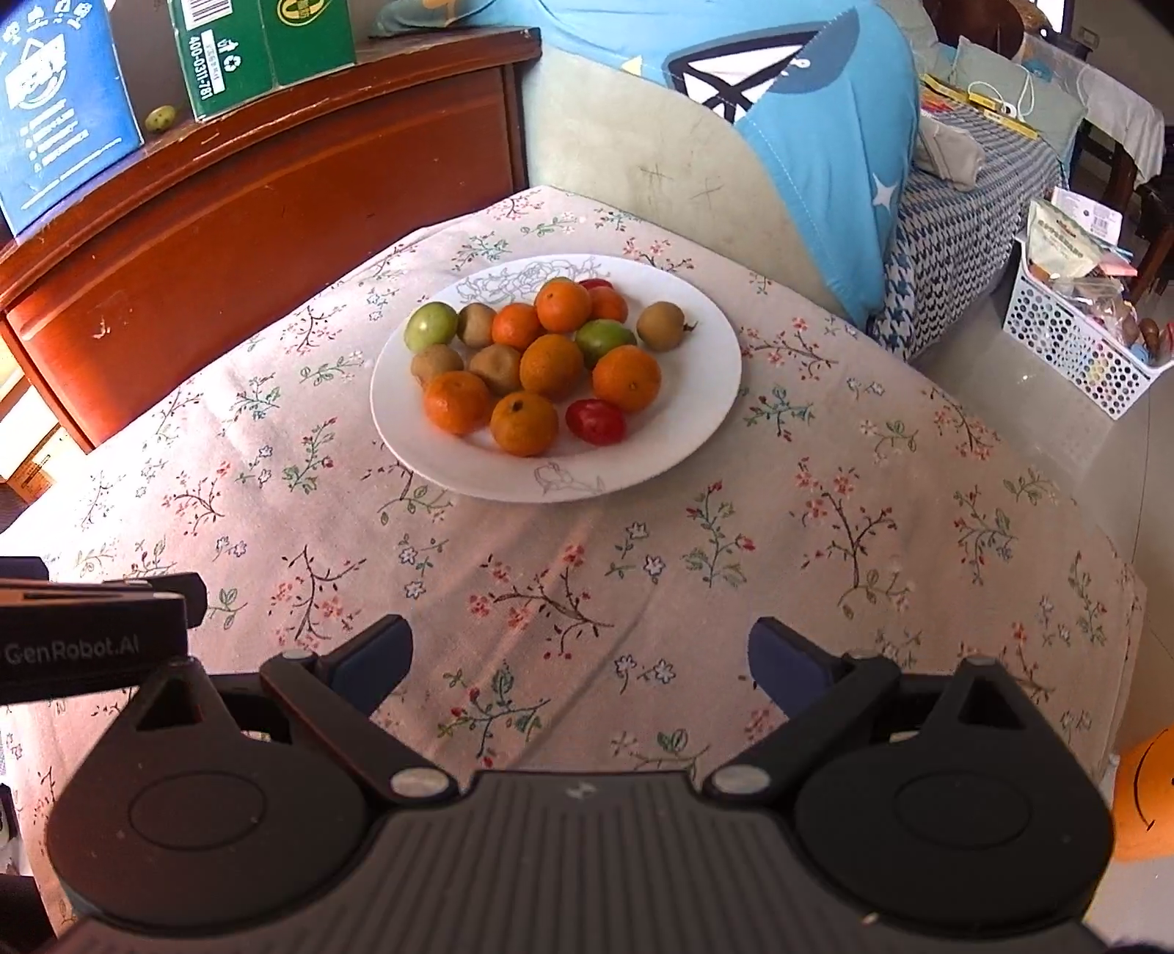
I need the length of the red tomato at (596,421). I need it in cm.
Looks like 3.1 cm.
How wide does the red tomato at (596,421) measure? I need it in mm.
21 mm
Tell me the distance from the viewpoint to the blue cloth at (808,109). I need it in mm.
The depth is 233 mm.
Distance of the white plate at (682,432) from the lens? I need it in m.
0.253 m or so.
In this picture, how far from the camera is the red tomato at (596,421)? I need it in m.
The red tomato at (596,421) sits about 0.251 m away.
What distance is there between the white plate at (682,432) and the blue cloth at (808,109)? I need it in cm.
About 20.7 cm, straight-line.
